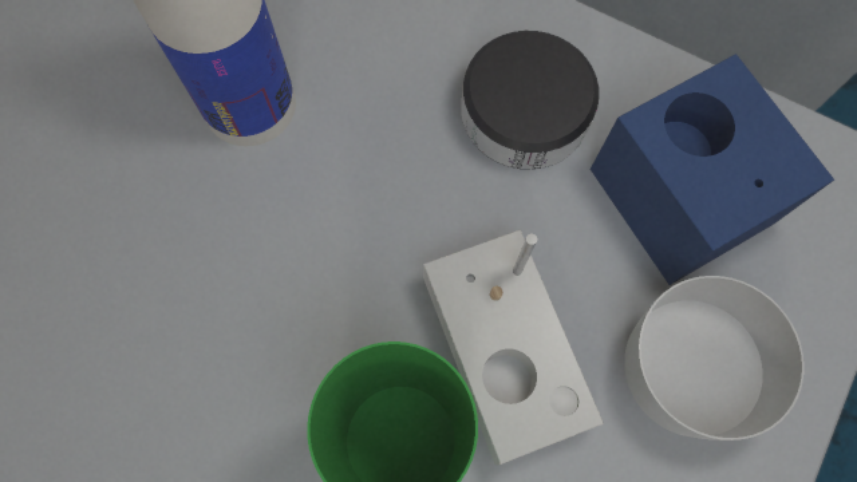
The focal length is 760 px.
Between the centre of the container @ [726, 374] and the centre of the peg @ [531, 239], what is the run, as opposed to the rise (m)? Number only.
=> 0.118
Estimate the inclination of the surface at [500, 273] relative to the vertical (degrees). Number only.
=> 90
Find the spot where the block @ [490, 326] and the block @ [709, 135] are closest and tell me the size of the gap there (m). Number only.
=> 0.070
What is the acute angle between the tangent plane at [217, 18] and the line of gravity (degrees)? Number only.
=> 23
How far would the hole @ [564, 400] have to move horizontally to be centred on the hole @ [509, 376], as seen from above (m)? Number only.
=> 0.032
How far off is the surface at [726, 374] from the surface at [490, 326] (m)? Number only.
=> 0.145
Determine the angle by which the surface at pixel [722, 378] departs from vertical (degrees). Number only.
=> 90
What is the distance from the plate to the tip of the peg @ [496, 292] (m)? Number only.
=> 0.006
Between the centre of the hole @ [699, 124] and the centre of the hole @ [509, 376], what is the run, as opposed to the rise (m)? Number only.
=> 0.169
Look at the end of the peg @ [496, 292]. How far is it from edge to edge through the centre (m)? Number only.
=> 0.007
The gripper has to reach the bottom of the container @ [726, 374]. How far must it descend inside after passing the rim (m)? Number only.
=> 0.042
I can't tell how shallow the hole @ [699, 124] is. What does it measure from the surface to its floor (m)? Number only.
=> 0.036
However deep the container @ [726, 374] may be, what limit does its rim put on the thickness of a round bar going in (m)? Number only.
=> 0.086
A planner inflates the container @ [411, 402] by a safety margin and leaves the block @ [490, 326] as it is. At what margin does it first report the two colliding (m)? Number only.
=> 0.013
